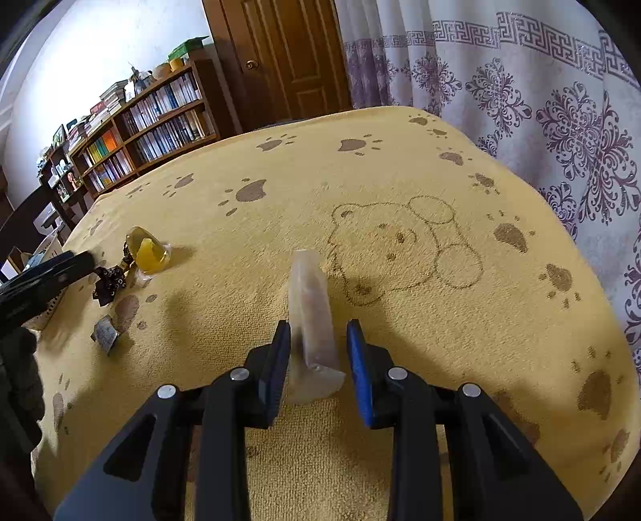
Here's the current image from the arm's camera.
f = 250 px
What distance separates the surface at 303,308 from the camera (cm)? Reply in plain English.
Answer: The surface at 303,308 lies at roughly 12 centimeters from the camera.
How far does the surface at 214,328 lie from the point of view of this shot (cm)? Reply in plain English.
Answer: Relative to the camera, the surface at 214,328 sits at a depth of 15 centimeters.
Does the surface at 140,277 lie farther from the camera than the surface at 323,255?
Answer: yes
the surface at 475,210 vs the surface at 503,116, which is further away
Reply in plain English.
Answer: From the camera's viewpoint, the farther of the surface at 475,210 and the surface at 503,116 is the surface at 503,116.
